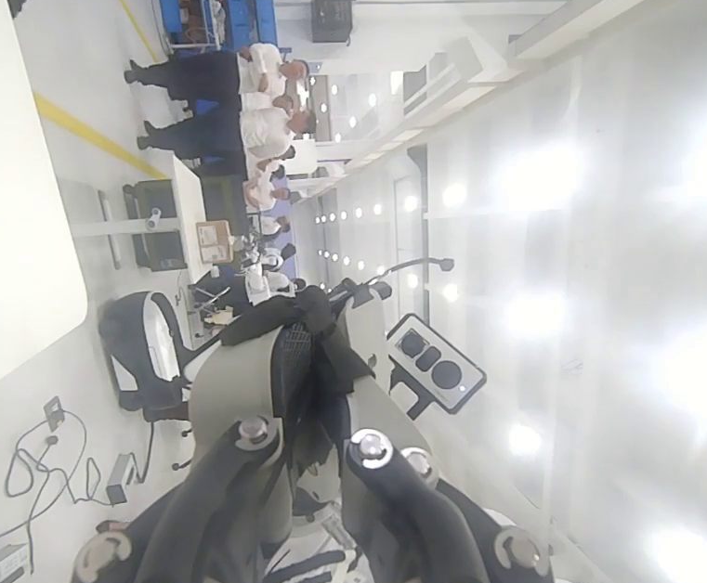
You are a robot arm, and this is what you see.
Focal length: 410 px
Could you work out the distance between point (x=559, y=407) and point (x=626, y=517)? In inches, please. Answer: About 48.8 inches.
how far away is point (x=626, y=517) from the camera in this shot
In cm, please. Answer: 415.9 centimeters.
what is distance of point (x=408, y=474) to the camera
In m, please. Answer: The camera is 0.083 meters from point (x=408, y=474).
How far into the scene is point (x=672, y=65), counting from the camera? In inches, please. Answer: Somewhere near 167.0 inches.
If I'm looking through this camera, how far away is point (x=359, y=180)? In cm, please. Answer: Close to 753.8 centimeters.
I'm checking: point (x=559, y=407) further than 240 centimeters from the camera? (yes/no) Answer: yes
